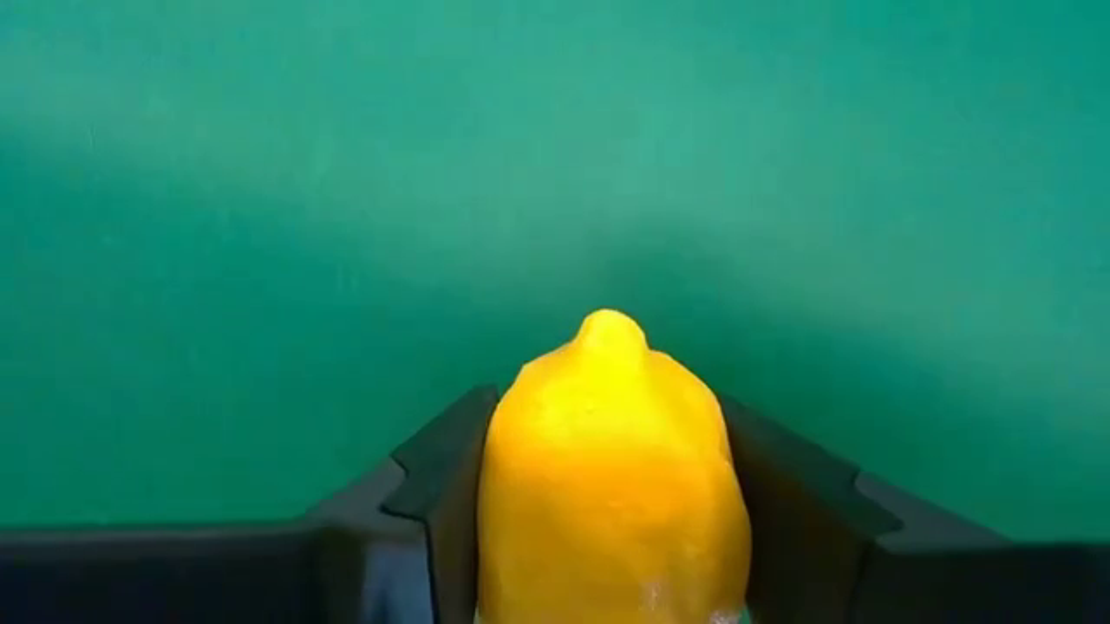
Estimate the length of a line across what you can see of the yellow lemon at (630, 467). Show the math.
Actual size ≈ 3.6 cm
Endpoints: (483, 467), (732, 467)
Apparent size = 732 - 483 = 249 px
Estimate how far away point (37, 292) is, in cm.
17.3
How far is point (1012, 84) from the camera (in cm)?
12.5
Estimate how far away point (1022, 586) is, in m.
0.042
